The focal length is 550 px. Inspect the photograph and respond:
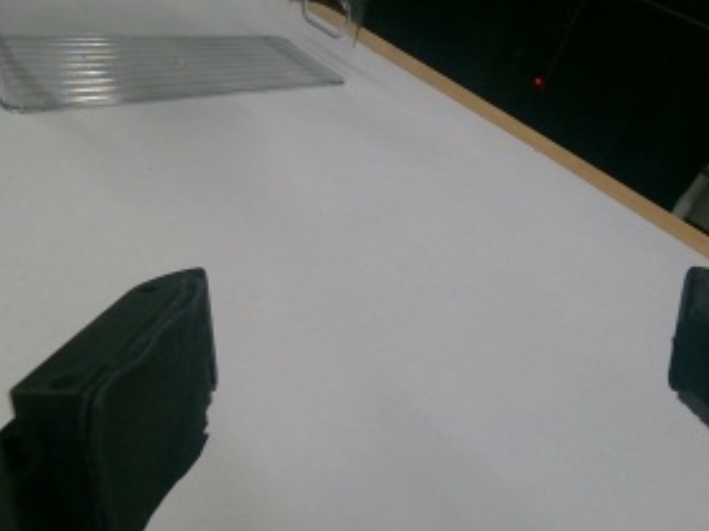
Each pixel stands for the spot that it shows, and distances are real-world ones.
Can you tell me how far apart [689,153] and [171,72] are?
1608mm

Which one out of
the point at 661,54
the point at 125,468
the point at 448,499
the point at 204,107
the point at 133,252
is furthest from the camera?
the point at 661,54

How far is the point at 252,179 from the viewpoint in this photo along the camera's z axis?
1.029ft

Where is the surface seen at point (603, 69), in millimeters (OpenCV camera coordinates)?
(811, -638, 1732)

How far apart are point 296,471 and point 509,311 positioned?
146 mm

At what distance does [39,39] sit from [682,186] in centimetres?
171.4

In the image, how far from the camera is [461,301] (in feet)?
0.914

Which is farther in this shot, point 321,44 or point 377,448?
point 321,44

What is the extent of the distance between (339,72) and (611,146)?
5.036 ft

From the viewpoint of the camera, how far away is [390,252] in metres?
0.293

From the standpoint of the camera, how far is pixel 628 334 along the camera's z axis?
29.3 centimetres

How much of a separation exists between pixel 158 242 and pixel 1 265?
0.194ft

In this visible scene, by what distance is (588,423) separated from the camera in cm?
23.5

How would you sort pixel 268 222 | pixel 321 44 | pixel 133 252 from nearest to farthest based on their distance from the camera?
1. pixel 133 252
2. pixel 268 222
3. pixel 321 44

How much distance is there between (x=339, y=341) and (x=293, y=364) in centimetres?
2.5

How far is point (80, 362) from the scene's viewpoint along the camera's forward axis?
0.221 feet

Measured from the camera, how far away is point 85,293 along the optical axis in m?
0.220

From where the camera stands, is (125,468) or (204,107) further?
(204,107)

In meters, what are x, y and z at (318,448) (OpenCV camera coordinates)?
(-0.012, 0.063, 0.194)

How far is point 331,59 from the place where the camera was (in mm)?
469

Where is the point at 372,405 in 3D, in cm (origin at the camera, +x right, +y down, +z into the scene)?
(0.7, 5.4, 21.4)

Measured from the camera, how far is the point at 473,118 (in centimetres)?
48.1

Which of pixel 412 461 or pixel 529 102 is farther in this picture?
pixel 529 102
